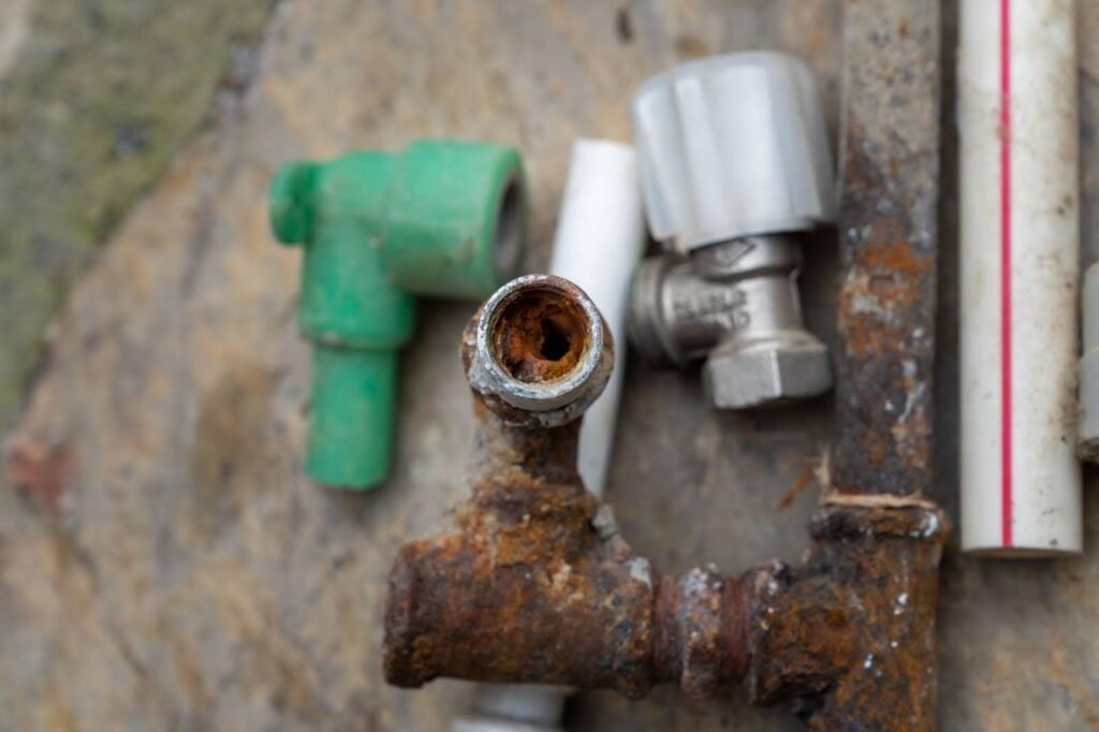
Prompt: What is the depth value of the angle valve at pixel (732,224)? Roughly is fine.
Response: Roughly 15 inches.

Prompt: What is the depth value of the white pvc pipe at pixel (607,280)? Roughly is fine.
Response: Roughly 16 inches.

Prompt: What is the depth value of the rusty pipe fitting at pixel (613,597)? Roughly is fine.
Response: Roughly 15 inches.

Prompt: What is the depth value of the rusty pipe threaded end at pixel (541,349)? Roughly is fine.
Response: Roughly 14 inches.

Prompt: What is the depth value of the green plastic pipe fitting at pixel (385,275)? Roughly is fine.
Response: Roughly 16 inches.

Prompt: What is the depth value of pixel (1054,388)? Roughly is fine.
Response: Roughly 14 inches.

